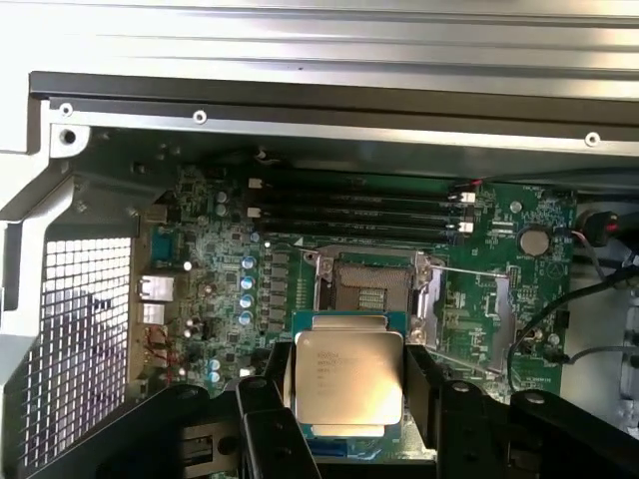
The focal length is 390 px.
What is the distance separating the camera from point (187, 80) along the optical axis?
0.140m

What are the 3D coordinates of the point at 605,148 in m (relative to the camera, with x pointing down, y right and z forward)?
(-0.034, 0.100, 0.136)

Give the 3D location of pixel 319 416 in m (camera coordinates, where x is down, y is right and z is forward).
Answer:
(0.061, 0.000, 0.138)

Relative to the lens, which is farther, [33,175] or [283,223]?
[283,223]

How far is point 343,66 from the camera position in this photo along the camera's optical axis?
5.36 inches

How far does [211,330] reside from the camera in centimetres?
29.9

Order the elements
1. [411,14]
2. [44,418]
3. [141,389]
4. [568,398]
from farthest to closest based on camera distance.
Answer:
1. [568,398]
2. [141,389]
3. [44,418]
4. [411,14]

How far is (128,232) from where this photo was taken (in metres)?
0.257

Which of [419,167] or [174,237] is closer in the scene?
[419,167]

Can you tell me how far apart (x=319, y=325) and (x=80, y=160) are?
119 millimetres

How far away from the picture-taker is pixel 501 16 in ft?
0.432

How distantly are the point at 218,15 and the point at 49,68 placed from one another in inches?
2.58

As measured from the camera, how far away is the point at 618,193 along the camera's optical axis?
0.960 ft

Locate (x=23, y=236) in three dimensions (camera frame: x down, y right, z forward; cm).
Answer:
(-0.3, -12.3, 16.2)

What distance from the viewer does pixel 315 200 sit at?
292 mm

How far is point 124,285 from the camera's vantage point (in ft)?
0.844

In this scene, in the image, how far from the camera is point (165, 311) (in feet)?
0.905

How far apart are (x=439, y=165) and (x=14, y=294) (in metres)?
0.228

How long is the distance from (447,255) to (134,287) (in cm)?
22.4

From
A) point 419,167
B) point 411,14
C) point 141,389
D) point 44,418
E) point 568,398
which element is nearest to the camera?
point 411,14

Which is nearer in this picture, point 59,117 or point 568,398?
point 59,117

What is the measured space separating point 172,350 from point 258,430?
241mm

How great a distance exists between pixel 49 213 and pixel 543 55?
19.7cm
